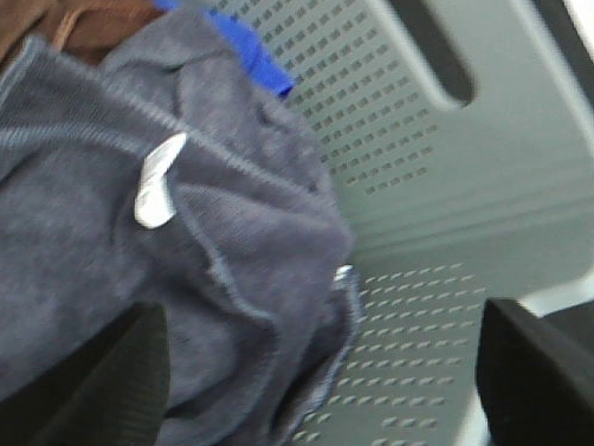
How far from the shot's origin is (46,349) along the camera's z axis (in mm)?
218

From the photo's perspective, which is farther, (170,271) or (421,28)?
(421,28)

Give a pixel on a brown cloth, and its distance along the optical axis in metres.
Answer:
(27,8), 0.235 metres

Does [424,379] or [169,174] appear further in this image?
[424,379]

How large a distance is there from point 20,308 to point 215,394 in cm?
7.7

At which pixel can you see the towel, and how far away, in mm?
(77, 286), 231 mm

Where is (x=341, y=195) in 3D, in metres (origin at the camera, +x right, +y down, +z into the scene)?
(0.029, -0.018, 0.379)

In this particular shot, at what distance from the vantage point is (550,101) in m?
0.275

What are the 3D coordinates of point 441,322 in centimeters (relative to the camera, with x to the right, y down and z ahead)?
(6.8, 4.6, 27.3)

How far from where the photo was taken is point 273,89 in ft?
1.126

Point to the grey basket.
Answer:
(443, 168)

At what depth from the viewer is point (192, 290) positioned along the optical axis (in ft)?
0.734

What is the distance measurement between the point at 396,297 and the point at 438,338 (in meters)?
0.051

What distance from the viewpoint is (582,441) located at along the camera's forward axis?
0.263 feet

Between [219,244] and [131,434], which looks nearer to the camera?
[131,434]

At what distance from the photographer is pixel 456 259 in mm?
304

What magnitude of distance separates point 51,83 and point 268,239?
0.110 meters

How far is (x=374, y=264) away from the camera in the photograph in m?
0.353

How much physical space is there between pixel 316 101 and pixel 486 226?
0.415ft

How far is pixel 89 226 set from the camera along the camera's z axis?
23.1 centimetres
